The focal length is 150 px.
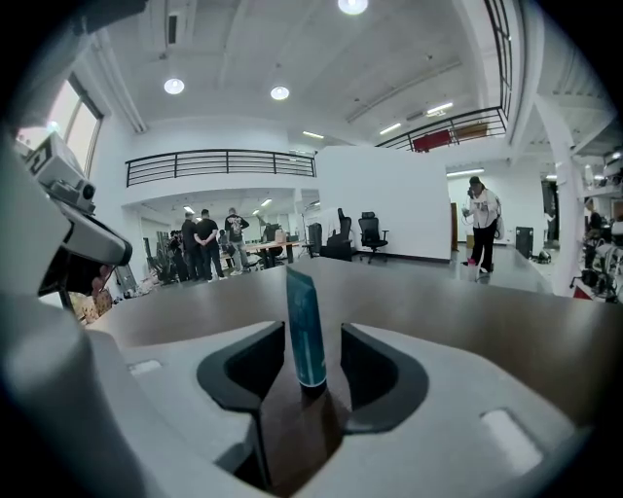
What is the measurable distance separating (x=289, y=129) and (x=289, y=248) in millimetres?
5328

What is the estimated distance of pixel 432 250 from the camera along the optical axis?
99.03 inches

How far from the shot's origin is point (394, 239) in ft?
10.354

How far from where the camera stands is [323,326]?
0.628 ft

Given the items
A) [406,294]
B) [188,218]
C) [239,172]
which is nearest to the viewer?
[406,294]

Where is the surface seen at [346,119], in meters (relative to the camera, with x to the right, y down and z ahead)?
(1.493, -6.201, 5.333)

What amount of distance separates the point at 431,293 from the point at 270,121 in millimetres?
6364

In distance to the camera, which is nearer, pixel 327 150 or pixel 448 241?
pixel 448 241

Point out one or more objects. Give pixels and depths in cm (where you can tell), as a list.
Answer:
- table [467,312]
- teal bottle [304,326]: 8.5 cm

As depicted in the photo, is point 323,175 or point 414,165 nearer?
point 414,165

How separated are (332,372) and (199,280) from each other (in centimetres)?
423.1

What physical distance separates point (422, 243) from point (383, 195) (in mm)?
1411

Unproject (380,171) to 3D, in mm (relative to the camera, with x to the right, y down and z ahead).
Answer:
(1575, -1934, 3061)

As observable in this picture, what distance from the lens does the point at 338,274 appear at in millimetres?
402

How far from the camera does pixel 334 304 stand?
246 millimetres

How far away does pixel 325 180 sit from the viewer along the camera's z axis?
4505mm

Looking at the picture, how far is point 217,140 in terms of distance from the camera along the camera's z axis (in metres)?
3.371

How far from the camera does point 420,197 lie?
8.293 ft
